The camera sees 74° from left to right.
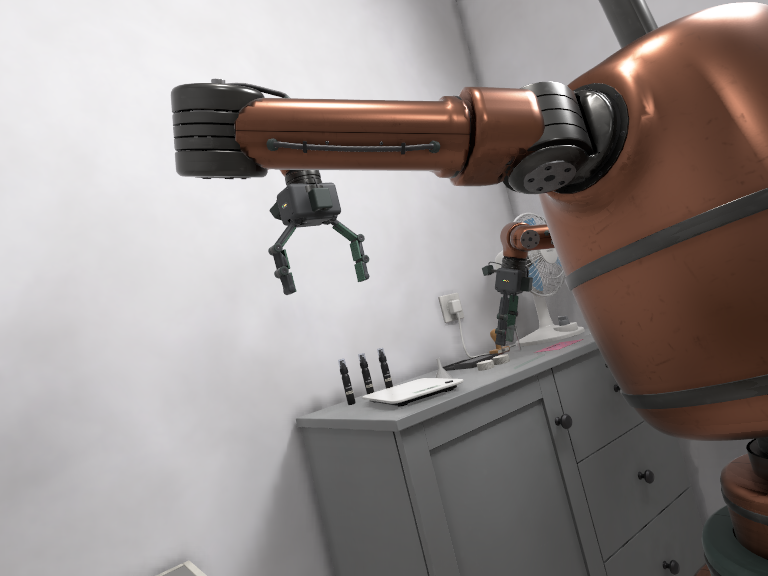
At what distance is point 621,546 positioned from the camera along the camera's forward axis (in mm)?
1230

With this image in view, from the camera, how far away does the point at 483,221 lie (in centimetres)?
178.8

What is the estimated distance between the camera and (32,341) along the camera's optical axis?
98.4 centimetres

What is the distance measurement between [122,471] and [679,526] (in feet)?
4.56

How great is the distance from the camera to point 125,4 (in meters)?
1.22

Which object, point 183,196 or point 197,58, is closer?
point 183,196

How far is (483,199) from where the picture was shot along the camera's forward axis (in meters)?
1.81

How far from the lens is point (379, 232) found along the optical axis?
1.52m

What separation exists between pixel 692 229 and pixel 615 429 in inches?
35.64

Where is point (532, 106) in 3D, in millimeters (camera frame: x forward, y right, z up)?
(564, 163, 200)

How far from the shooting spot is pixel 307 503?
1230 mm

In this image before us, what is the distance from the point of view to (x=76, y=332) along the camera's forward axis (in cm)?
102.8

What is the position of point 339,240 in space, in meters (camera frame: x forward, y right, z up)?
(1.431, -0.124, 0.133)

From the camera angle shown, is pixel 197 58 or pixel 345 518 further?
pixel 197 58

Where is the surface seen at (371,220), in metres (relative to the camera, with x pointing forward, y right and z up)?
(1.509, -0.037, 0.199)

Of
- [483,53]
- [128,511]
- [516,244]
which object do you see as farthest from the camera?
[483,53]

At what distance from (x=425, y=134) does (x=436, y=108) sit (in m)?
0.03

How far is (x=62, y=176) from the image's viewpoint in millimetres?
1069

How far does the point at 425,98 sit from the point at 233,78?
67.6 cm

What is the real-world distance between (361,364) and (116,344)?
21.67 inches

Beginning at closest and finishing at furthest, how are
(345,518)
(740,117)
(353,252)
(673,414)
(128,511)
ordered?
1. (740,117)
2. (673,414)
3. (353,252)
4. (128,511)
5. (345,518)

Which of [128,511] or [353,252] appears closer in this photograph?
[353,252]

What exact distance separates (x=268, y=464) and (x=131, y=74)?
0.96 m
